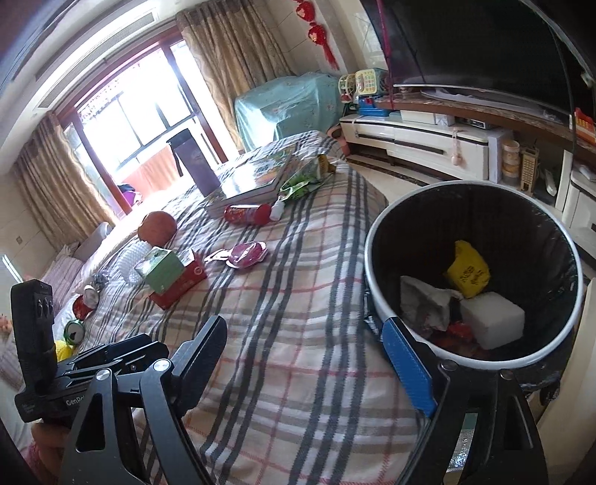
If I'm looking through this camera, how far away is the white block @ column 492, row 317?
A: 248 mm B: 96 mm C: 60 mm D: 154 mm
D: 154 mm
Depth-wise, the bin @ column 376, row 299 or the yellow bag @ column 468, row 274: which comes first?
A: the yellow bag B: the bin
B: the bin
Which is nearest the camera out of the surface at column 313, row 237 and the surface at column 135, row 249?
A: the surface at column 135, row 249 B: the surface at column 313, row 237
B: the surface at column 313, row 237
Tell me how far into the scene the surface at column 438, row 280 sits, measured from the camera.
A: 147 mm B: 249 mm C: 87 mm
B: 249 mm
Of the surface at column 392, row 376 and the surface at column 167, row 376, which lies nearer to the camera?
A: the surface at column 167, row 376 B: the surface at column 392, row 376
A: the surface at column 167, row 376
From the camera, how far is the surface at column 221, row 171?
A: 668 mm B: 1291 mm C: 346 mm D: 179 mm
A: 668 mm
